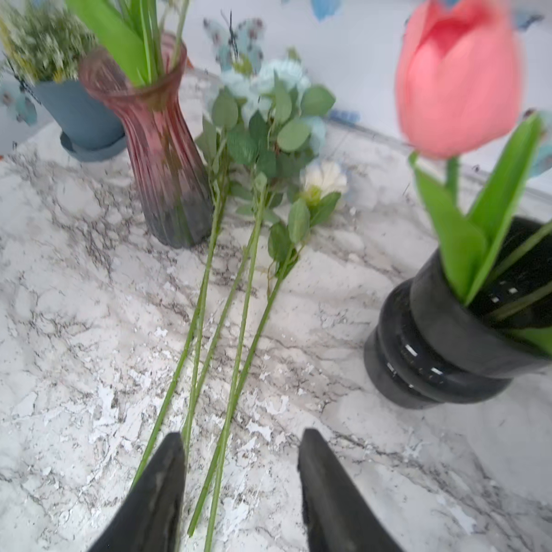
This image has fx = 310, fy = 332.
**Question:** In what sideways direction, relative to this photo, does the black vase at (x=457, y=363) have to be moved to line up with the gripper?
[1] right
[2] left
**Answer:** 2

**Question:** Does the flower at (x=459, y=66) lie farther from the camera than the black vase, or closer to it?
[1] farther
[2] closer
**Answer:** 2

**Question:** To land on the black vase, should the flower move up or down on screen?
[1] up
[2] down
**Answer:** 2

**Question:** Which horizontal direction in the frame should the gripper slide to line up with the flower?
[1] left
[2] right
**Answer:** 2

